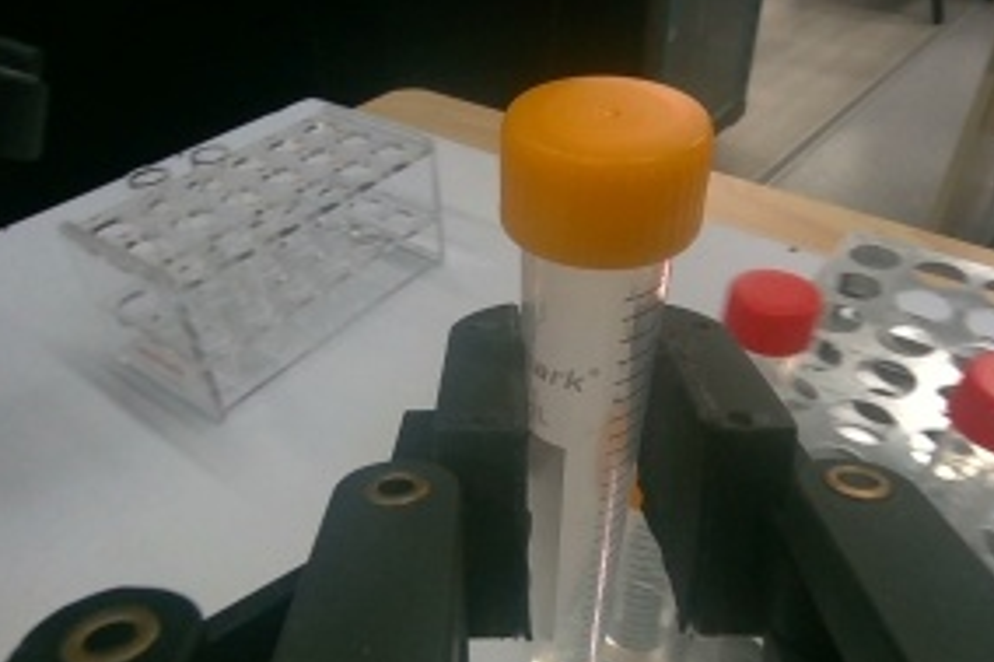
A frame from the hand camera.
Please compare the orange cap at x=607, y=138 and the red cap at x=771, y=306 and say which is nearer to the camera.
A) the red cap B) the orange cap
B
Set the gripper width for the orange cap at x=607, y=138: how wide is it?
1.8 cm
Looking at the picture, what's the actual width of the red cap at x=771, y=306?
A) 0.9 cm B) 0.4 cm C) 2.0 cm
C
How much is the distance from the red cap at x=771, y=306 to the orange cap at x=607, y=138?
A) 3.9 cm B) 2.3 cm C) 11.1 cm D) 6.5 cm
C
